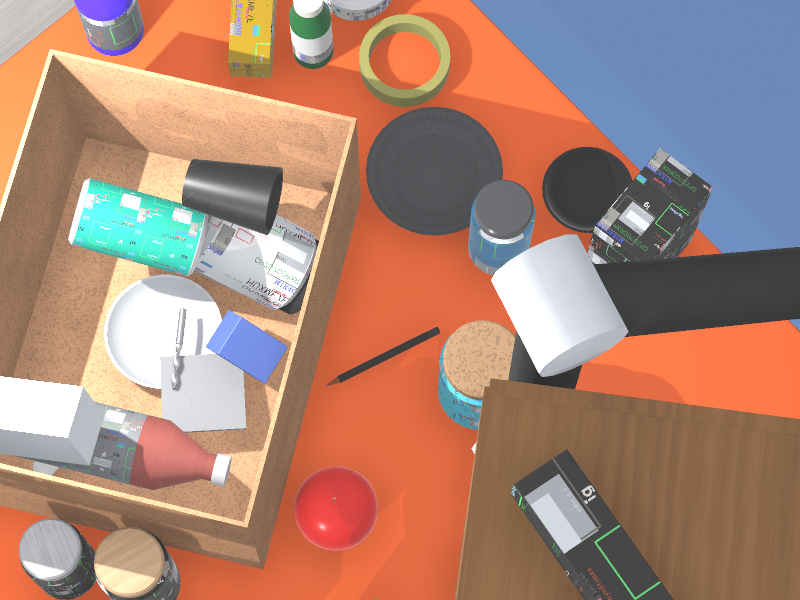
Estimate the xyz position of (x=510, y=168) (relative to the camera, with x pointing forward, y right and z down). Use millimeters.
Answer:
(2186, 115, -137)

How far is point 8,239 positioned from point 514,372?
0.595 m

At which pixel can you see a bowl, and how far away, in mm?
(155, 325), 2130 mm

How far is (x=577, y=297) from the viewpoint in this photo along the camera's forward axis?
1.444m

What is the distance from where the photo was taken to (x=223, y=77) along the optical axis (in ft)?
7.272

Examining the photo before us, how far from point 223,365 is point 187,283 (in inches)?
3.79

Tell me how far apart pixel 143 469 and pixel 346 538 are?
0.205m

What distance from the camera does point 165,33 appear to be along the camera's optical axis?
7.321 feet

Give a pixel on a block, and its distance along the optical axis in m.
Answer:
(246, 346), 2.055 m

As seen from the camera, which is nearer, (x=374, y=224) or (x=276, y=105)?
(x=276, y=105)

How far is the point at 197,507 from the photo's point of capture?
81.86 inches

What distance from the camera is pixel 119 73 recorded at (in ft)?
6.539

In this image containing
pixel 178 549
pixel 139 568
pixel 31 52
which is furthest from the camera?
pixel 31 52

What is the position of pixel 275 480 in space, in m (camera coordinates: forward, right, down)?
(1.990, -0.118, 0.171)

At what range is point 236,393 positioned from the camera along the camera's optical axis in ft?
6.812

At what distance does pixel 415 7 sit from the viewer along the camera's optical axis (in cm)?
224.0

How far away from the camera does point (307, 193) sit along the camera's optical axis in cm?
217.5

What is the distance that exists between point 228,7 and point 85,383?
0.437 metres

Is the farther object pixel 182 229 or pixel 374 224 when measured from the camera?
pixel 374 224
